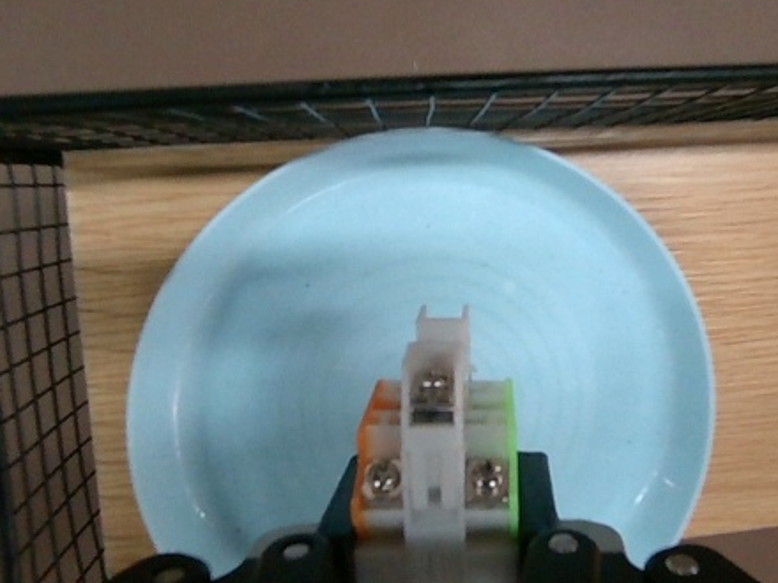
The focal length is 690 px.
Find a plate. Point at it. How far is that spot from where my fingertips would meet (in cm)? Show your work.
Where the fingertips would meet: pixel (448, 494), depth ≈ 16.4 cm
Plate: pixel (283, 311), depth ≈ 22.3 cm
Ahead = object depth - fingertip depth = 22.3 - 16.4 = 5.9 cm
Right of the fingertips ≈ -5.8 cm
Down from the fingertips ≈ -3.7 cm
Distance = √(ahead² + right² + down²) = √(5.9² + (-5.8)² + (-3.7)²) = 9.1 cm
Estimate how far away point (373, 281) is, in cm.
22.6
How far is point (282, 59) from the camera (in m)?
0.373
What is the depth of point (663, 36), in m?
0.398
